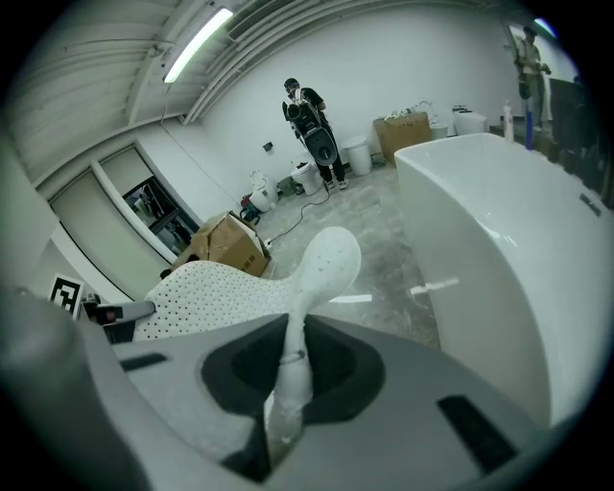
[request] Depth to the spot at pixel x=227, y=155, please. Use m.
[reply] 2.77 meters
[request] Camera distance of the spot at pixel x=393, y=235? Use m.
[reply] 0.96 meters
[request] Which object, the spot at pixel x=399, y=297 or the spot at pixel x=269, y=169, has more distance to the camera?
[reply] the spot at pixel x=269, y=169
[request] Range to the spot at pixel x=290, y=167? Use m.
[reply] 2.77 meters
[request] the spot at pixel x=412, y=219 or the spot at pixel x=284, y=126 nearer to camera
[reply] the spot at pixel x=412, y=219
